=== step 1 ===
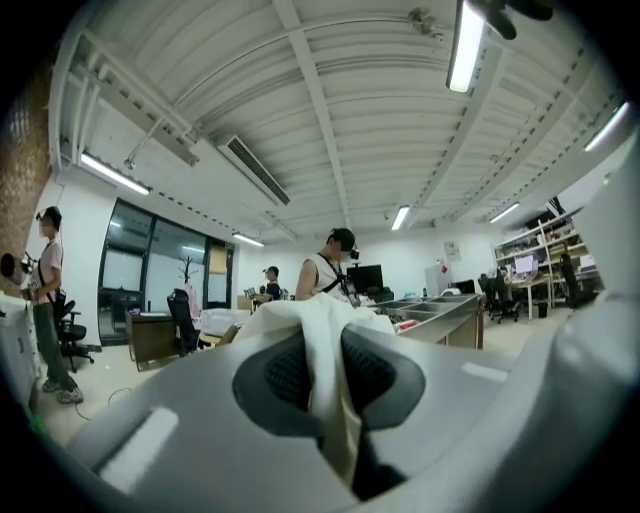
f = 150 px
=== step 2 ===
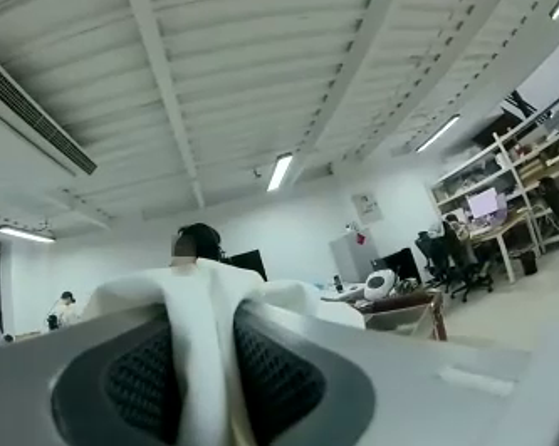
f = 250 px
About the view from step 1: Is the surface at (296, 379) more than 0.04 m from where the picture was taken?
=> yes
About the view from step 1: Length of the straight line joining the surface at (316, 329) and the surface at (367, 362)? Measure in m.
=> 0.038 m
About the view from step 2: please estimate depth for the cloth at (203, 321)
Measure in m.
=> 0.098 m
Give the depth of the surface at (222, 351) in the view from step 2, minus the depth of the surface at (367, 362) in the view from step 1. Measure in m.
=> 0.034 m
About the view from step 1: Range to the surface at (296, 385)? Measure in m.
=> 0.078 m
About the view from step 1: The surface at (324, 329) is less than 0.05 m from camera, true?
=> no
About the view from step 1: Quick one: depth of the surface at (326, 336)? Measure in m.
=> 0.093 m
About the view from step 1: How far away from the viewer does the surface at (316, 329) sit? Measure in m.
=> 0.093 m
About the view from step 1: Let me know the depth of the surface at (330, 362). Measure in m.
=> 0.085 m
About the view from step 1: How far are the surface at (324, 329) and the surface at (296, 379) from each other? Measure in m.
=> 0.037 m
